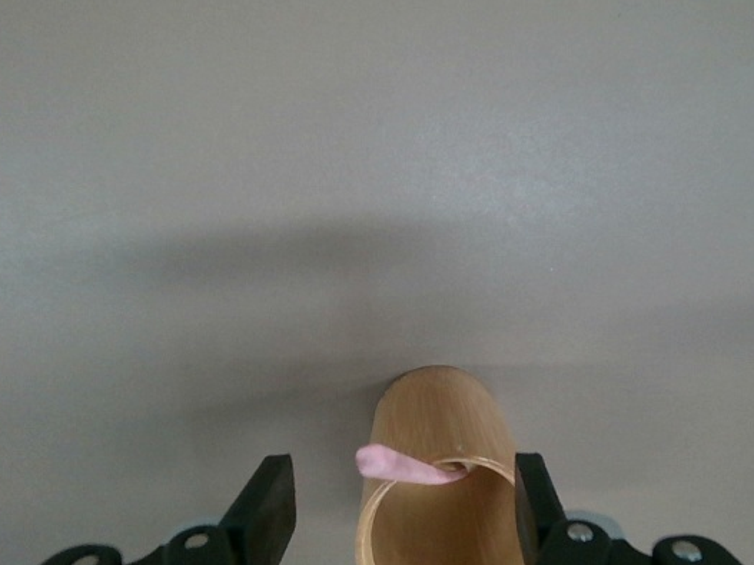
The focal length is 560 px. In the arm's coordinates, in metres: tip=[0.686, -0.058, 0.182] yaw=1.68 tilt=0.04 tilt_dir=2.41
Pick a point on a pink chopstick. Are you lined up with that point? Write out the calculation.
Pink chopstick: at (395, 465)
Spot straight below the gripper: (411, 344)
Offset right in the picture ≈ -0.006 m
Offset up in the picture ≈ -0.028 m
Picture right, in the arm's axes = (cos(yaw), sin(yaw)) = (cos(1.68), sin(1.68)) = (-0.109, 0.994)
Picture up, in the arm's axes = (-sin(yaw), cos(yaw)) = (-0.994, -0.109)
Move = offset right × picture right + offset up × picture up = -0.006 × (-0.109, 0.994) + (-0.028) × (-0.994, -0.109) = (0.028, -0.003) m
New position = tip + move = (0.686, -0.058) + (0.028, -0.003) = (0.714, -0.061) m
Length of the move = √(0.028² + (-0.003)²) = 0.028 m
Lined up (within 0.02 m)? 0.028 ≥ 0.02, so no
